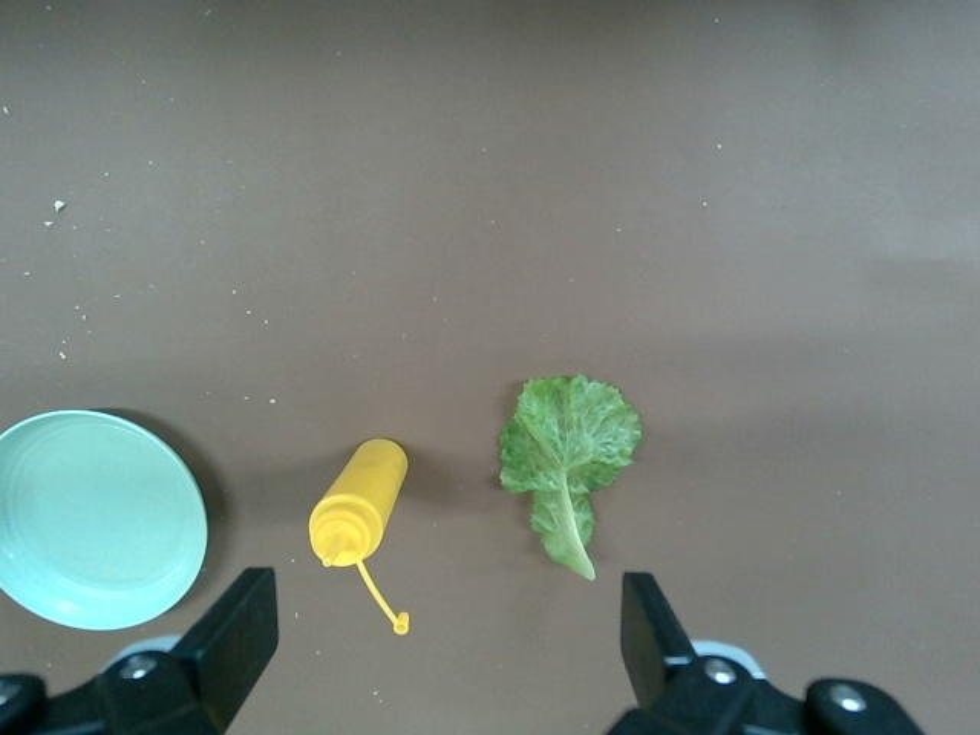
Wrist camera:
[request] If this photo were mirrored top-to-bottom, would the green lettuce leaf appear on the left or right of the yellow squeeze bottle at pixel (348, 521)?
[reply] right
[request] Suppose a pointer is wrongly resting on the yellow squeeze bottle at pixel (348, 521) instead of the green lettuce leaf. To fix it, should it slide right or left in the picture?
[reply] right
